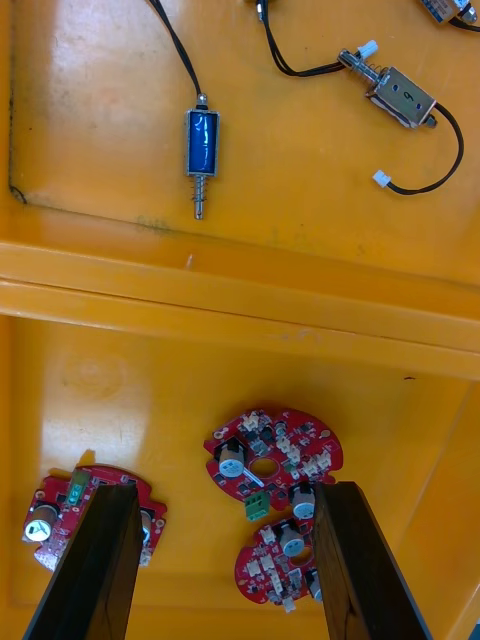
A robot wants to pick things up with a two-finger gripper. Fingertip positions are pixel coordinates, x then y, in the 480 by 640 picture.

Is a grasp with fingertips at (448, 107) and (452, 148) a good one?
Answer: No

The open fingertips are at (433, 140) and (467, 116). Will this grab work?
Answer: Yes

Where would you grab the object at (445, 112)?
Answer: [[430, 145], [472, 116]]

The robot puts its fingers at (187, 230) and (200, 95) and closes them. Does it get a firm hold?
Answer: No

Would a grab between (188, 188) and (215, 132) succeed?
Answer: No

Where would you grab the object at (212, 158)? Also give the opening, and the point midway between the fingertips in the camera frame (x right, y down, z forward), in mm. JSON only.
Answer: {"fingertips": [[165, 165], [236, 170]], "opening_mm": 37, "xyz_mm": [-15, -74, 203]}

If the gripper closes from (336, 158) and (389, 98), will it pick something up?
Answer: No

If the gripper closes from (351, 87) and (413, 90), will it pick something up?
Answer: No

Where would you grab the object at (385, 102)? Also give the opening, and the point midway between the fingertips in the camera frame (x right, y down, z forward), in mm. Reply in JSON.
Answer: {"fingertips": [[352, 118], [407, 54]], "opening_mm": 38, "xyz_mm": [75, -113, 196]}

